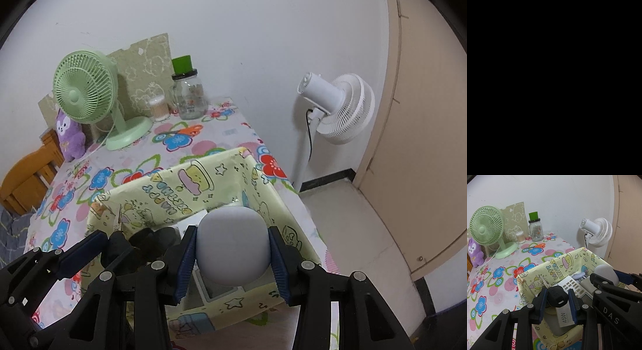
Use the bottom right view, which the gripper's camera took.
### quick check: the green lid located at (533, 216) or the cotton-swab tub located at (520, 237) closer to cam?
the green lid

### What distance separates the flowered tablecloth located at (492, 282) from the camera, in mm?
approximately 281 mm

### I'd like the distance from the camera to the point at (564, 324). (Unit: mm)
approximately 130 mm

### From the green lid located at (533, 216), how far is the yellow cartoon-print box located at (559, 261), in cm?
approximately 35.9 cm

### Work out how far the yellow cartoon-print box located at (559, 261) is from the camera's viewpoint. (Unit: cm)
approximately 20.0 cm

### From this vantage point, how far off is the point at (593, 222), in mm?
approximately 571 mm

